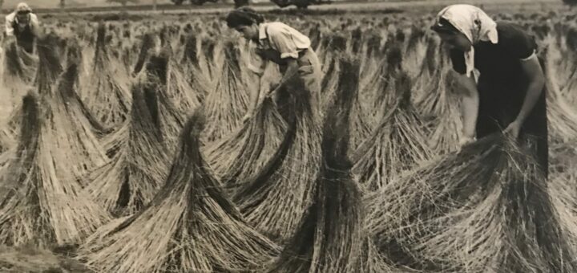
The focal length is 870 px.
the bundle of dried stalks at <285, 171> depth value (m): 4.6
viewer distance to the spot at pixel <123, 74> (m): 4.9
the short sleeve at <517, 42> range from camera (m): 4.5
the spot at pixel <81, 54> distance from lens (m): 5.0
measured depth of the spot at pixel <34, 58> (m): 5.0
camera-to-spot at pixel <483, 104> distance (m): 4.5
